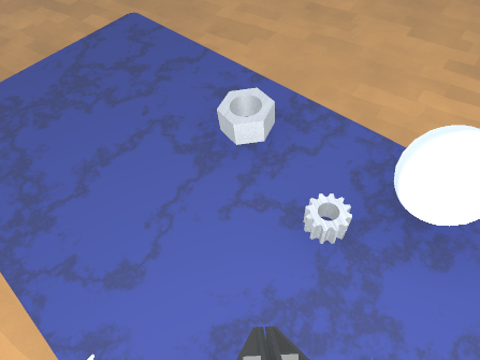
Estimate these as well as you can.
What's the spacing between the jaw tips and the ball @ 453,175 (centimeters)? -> 12.3 centimetres
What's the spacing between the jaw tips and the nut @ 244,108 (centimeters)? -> 18.3 centimetres
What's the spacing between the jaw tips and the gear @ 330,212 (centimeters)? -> 9.3 centimetres
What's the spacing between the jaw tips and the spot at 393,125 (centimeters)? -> 19.6 centimetres
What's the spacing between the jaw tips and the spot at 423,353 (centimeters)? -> 8.4 centimetres
